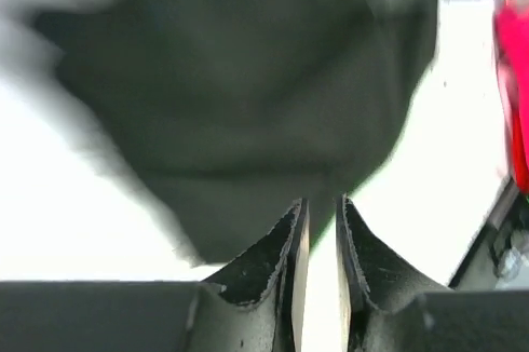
What's the straight-line gap from fingertip to the black cloth seen at (247, 82) (centimetres)? No need to be exact. Number only.

12

